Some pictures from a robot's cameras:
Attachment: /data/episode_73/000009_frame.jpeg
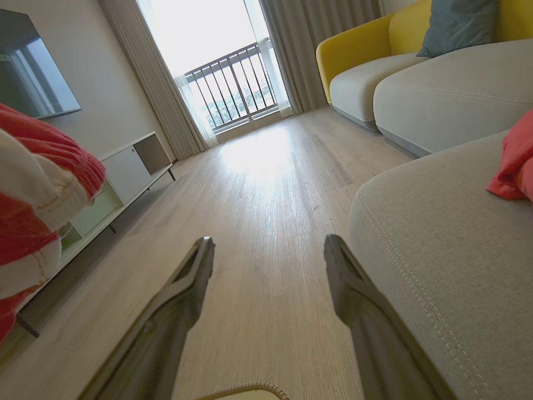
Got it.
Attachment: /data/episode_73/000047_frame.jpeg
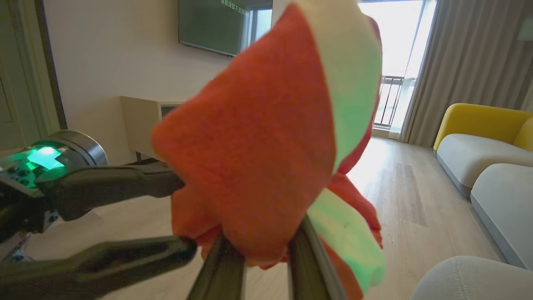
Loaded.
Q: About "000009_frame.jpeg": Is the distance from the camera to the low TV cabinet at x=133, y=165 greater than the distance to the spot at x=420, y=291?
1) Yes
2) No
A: 1) Yes
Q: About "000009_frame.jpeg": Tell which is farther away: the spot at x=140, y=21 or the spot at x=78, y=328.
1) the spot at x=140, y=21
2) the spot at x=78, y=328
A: 1) the spot at x=140, y=21
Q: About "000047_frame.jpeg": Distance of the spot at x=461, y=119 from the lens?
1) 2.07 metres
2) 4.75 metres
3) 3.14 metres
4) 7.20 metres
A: 1) 2.07 metres
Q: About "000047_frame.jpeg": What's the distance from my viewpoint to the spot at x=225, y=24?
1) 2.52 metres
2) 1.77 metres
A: 2) 1.77 metres
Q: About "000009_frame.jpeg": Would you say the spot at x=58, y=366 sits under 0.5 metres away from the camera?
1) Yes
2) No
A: 2) No
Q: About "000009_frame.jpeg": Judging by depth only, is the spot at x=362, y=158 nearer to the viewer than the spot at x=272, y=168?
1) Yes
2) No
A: 1) Yes
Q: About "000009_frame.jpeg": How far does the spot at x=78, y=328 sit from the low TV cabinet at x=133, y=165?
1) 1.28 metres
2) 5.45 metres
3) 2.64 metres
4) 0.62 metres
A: 1) 1.28 metres
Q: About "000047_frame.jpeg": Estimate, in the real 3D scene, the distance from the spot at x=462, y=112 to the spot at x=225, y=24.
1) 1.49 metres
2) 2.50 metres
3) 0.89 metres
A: 2) 2.50 metres
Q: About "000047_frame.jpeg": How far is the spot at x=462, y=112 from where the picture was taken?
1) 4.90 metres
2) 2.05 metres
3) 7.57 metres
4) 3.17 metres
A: 2) 2.05 metres
